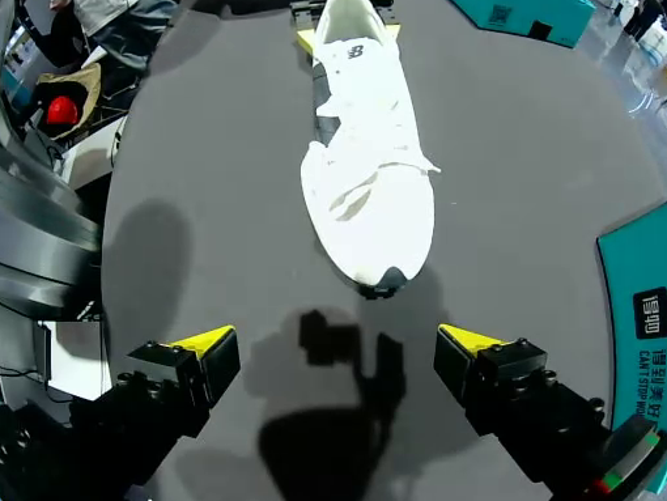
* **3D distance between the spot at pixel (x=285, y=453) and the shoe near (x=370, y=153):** 27.0 centimeters.
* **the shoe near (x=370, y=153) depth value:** 18.8 centimeters.
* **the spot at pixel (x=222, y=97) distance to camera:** 30.5 centimeters.
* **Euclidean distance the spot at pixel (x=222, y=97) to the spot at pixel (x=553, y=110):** 47.6 centimeters.
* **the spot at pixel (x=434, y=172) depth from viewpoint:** 26.0 centimeters.
